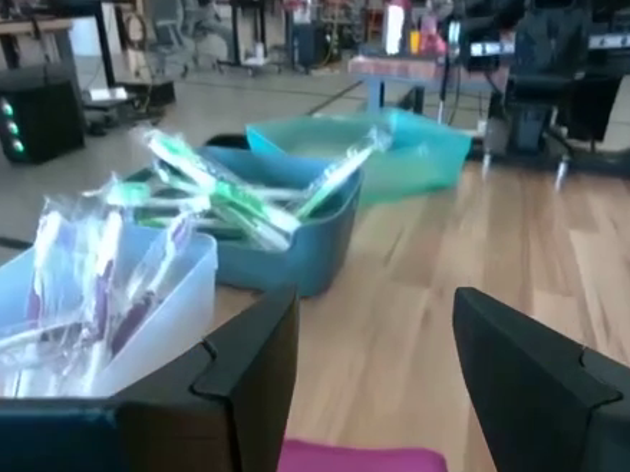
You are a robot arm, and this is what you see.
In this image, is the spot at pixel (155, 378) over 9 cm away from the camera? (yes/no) no
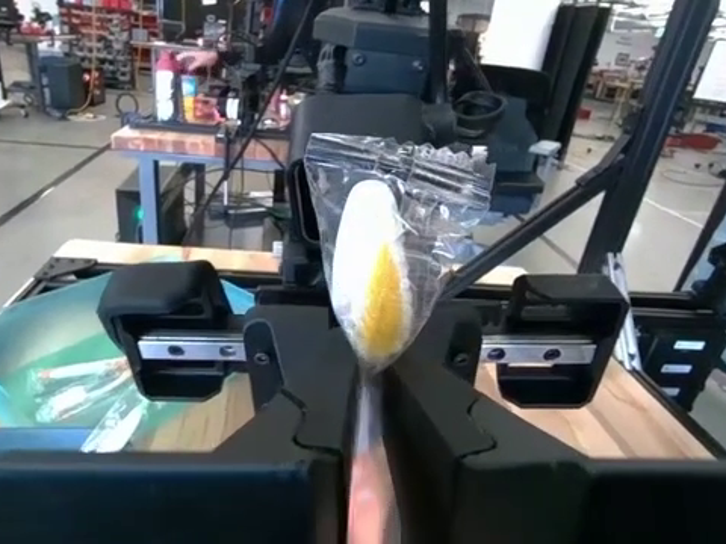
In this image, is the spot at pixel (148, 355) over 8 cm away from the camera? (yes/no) yes
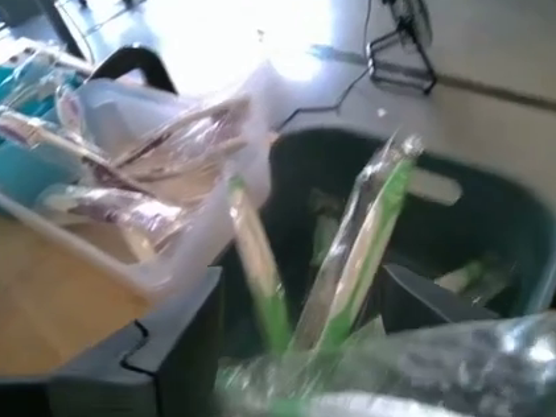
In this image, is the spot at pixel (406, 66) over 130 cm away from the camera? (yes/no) yes
